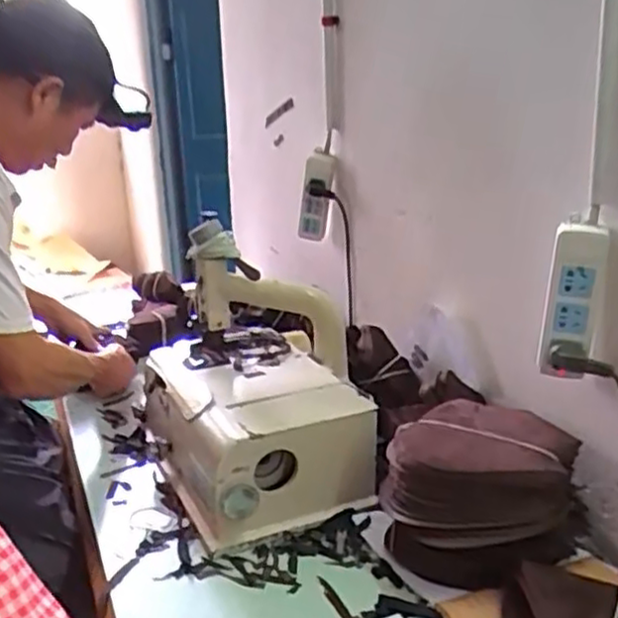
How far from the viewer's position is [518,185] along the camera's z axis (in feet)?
3.830

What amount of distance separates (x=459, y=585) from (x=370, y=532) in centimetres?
13.2

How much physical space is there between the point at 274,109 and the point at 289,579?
0.983 metres

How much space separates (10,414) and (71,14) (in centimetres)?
56.9

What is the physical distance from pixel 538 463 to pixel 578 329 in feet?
0.505

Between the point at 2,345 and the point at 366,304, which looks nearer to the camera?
the point at 2,345

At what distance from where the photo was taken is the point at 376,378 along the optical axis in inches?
43.51

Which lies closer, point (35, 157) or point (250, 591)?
point (250, 591)

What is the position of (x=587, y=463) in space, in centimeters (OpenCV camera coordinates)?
(32.0, 17.7, 81.4)

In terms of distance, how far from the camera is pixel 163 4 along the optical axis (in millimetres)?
2533

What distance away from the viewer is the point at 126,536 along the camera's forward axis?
2.965 ft

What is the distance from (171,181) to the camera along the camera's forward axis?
9.087 feet

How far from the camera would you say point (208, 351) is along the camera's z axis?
1.051 metres

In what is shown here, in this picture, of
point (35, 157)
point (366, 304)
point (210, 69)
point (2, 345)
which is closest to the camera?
point (2, 345)

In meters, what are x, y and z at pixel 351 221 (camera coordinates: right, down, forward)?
(0.075, -0.157, 1.271)

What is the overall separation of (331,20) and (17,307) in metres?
0.644

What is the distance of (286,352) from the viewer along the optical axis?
1061mm

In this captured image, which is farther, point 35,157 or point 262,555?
point 35,157

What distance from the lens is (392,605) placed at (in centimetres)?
75.6

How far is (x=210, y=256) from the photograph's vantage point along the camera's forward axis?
991 millimetres

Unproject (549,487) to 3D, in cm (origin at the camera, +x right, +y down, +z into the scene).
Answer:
(24.9, 18.5, 73.3)

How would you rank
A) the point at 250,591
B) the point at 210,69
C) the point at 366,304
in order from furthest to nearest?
the point at 210,69 → the point at 366,304 → the point at 250,591

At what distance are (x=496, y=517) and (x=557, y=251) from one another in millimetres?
288
